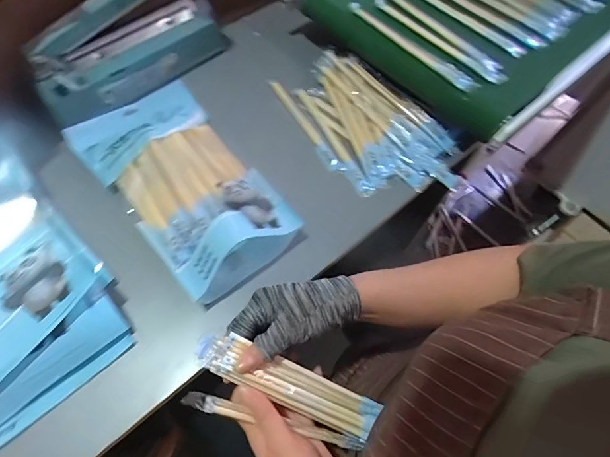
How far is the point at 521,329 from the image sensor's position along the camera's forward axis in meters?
0.265

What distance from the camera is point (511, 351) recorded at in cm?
25.6

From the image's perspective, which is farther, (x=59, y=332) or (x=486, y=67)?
(x=486, y=67)

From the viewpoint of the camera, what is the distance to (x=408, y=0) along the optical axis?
0.620m

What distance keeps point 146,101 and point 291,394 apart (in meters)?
0.481

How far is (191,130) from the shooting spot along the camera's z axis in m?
0.531

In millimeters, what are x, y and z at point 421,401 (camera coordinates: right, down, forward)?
(82, 124, 275)

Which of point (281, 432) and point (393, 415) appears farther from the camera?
point (281, 432)

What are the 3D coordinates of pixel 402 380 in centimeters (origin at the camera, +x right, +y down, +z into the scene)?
(7.5, 11.9, 30.0)

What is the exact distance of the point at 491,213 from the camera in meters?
1.157

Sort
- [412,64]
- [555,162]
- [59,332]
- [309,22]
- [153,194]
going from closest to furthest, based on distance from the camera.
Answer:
[59,332] < [153,194] < [412,64] < [309,22] < [555,162]

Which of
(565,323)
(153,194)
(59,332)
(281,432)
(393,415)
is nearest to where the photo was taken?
(565,323)

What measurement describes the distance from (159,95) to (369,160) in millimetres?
345

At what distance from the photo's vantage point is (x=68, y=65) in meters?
0.504

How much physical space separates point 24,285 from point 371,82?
0.540 metres

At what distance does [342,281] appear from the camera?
36.8cm

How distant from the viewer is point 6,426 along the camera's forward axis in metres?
0.366

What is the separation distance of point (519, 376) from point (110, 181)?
500 mm

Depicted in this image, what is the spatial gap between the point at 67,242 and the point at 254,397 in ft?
0.967

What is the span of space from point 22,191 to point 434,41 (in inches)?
24.01

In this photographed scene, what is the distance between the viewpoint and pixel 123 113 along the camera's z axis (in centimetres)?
55.3

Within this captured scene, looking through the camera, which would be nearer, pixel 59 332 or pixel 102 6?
pixel 59 332

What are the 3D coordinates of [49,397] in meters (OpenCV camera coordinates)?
(-0.280, 0.185, 0.388)
